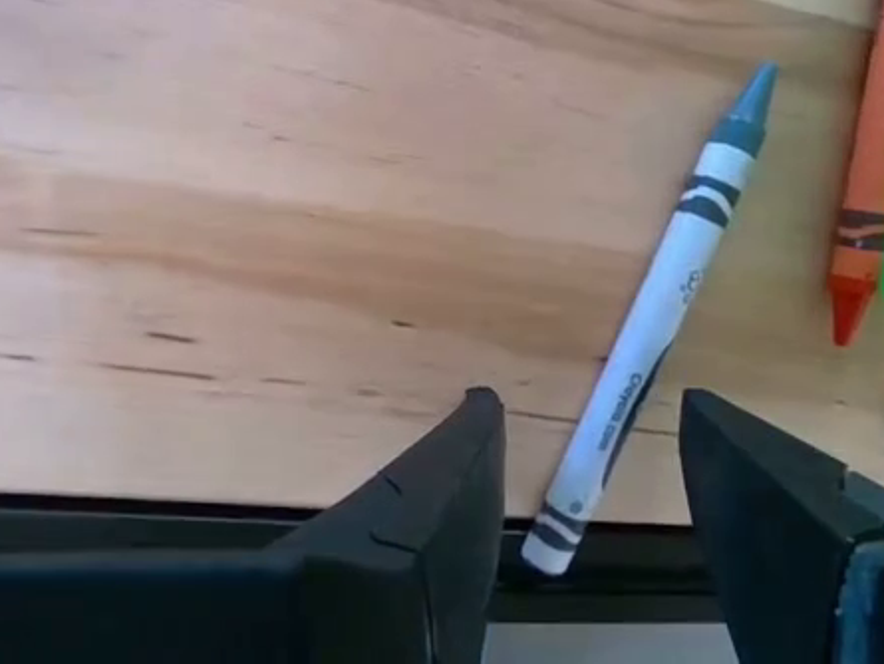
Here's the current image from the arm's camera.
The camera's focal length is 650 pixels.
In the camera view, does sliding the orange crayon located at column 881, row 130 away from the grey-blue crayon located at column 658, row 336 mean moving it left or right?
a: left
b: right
b

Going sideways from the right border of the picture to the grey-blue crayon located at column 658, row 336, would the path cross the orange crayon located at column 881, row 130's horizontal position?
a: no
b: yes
b

